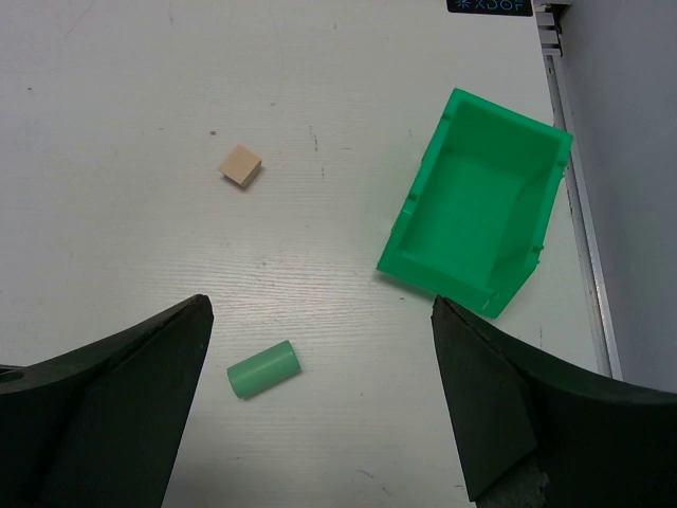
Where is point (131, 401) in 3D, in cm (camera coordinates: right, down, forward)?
(-4.7, 3.2, 9.4)

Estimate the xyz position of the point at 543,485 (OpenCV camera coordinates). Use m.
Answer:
(0.036, 0.039, 0.072)

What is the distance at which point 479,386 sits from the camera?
101 millimetres

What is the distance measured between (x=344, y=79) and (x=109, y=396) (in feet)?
1.510

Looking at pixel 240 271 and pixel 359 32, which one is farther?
pixel 359 32

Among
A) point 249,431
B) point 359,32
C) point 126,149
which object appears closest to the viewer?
point 249,431

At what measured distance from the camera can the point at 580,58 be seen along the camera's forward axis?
1.733 ft

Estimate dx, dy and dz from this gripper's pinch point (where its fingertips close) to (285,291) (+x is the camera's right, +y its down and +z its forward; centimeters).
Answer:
(-4.6, 1.4, 25.7)

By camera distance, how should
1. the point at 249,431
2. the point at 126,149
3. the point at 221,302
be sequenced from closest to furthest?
the point at 249,431 → the point at 221,302 → the point at 126,149

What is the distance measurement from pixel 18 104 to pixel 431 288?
1.569ft

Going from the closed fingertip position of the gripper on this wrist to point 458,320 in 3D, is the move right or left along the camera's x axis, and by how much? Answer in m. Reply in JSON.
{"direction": "right", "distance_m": 0.041}

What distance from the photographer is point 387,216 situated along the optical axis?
1.423 feet

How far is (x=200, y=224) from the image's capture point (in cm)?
41.9

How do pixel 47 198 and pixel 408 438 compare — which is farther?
pixel 47 198

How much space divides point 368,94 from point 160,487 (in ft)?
1.471

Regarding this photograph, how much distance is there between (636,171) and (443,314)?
0.427 meters

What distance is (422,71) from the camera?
48.5 cm

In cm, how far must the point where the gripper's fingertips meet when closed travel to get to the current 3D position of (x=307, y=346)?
25.3

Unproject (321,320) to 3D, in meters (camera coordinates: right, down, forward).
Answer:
(-0.017, 0.058, 0.401)

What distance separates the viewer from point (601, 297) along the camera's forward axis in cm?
44.7

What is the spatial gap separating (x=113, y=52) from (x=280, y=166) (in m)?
0.240

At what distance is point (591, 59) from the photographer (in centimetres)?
50.7

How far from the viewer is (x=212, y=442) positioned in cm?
36.6

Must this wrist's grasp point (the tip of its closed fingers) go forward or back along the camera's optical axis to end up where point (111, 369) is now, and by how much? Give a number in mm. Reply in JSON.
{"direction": "back", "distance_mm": 64}

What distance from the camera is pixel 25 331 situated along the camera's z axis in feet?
1.252

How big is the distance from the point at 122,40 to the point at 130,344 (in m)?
0.506

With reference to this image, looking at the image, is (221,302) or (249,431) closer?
(249,431)
